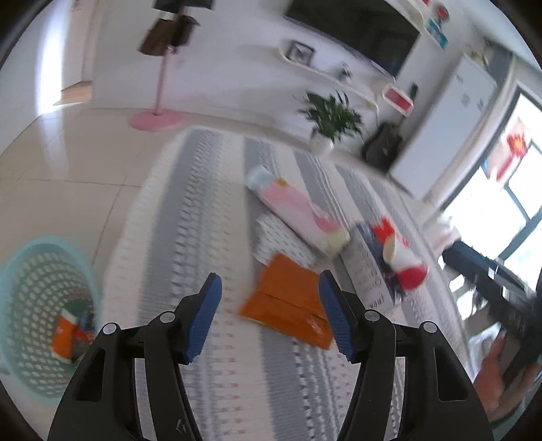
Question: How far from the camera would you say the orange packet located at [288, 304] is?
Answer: approximately 0.203 m

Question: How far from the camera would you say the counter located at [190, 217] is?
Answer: approximately 0.253 m

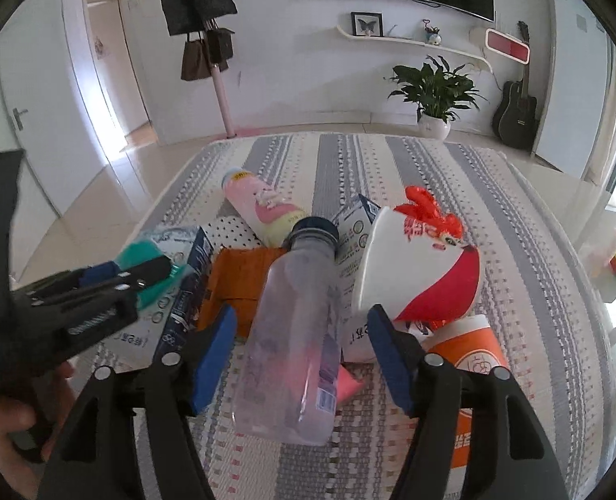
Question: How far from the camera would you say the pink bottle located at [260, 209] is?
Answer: approximately 0.241 m

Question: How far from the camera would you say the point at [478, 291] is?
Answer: approximately 0.124 m

